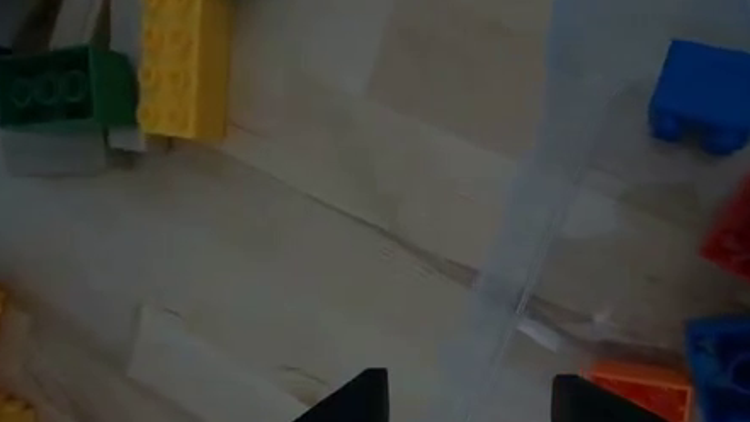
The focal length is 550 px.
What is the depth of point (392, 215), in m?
0.23
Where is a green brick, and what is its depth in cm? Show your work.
Location: (63, 89)
Opposite edges: (63, 50), (63, 130)
Size in pixels = 130 - 50 = 80 px
Physical size ≈ 3.4 cm
Depth = focal length · physical size / size in pixels = 550 · 3.4 / 80 = 23.4 cm
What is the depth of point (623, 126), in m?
0.19
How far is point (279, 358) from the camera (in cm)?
26.3
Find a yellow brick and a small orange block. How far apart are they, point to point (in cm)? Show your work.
Yellow brick: pixel (187, 17), depth ≈ 23.0 cm
Small orange block: pixel (655, 387), depth ≈ 17.7 cm
Gap across the image ≈ 22.7 cm
Depth gap = 23.0 - 17.7 = 5.3 cm
Distance = √(gap across the image² + depth gap²) = √(22.7² + 5.3²) = 23.3 cm
